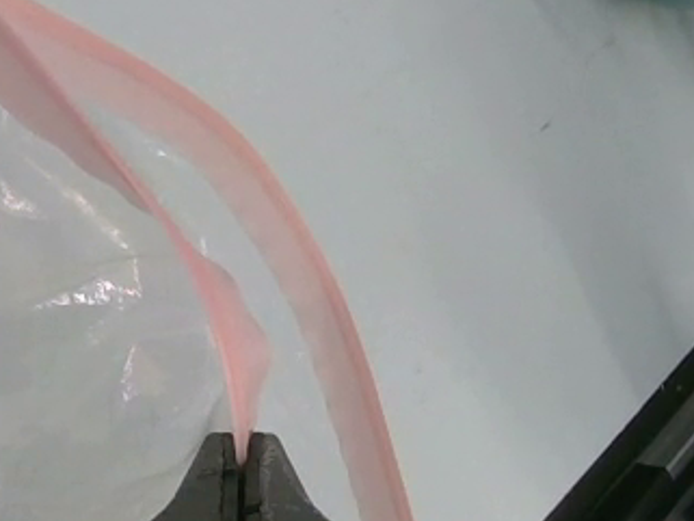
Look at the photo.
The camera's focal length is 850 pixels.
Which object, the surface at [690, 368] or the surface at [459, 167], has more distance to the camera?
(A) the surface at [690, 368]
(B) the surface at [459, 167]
A
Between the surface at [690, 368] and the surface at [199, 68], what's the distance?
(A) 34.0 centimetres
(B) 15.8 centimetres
A
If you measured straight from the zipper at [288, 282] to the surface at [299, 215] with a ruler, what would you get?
2.8 centimetres
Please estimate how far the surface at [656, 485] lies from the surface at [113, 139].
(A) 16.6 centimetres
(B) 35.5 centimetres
B
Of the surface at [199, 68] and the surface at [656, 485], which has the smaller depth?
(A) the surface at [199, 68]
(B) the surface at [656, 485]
A
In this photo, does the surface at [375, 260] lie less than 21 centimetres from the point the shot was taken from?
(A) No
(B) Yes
A
